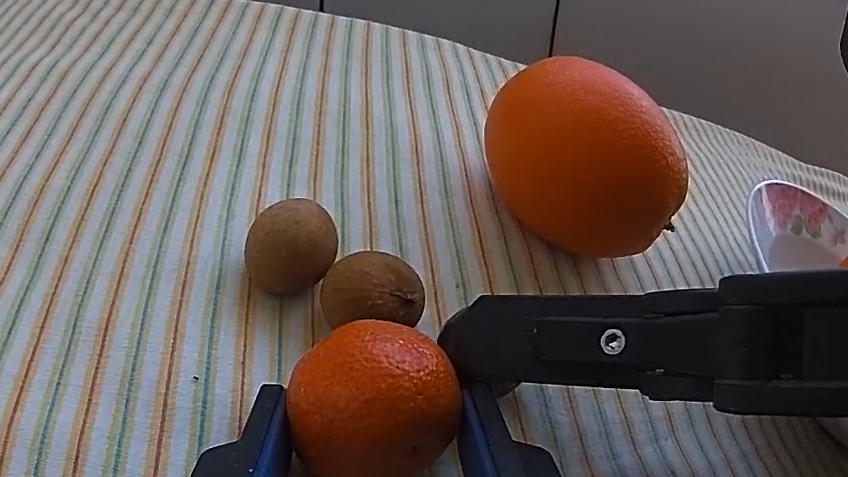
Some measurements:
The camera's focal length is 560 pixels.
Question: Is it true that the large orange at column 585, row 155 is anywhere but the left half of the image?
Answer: Yes.

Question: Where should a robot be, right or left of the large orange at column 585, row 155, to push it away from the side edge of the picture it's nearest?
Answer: Right.

